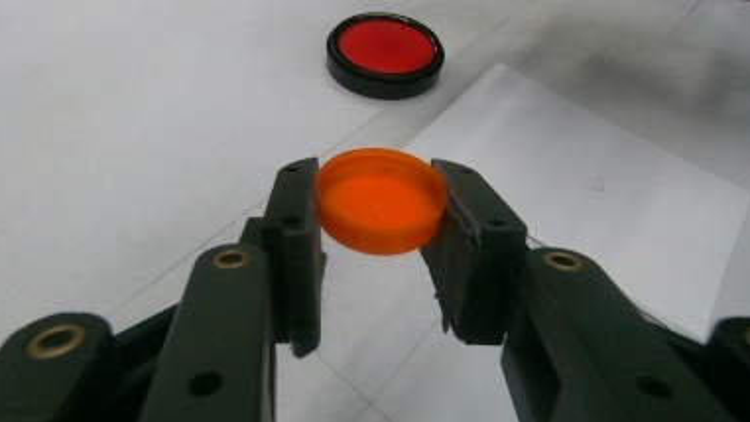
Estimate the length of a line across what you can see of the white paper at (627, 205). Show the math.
Actual size ≈ 15.0 cm
Endpoints: (464, 97), (723, 269)
Size in pixels = √((723 - 464)² + (269 - 97)²) = 311 px
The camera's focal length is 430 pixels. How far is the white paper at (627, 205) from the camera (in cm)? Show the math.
Depth = focal length · actual size / size in pixels = 430 · 15.0 / 311 = 20.7 cm
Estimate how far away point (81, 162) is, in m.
0.199
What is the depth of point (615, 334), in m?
0.062
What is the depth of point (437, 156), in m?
0.218
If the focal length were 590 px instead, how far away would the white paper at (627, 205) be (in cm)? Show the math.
Depth = focal length · actual size / size in pixels = 590 · 15.0 / 311 = 28.5 cm
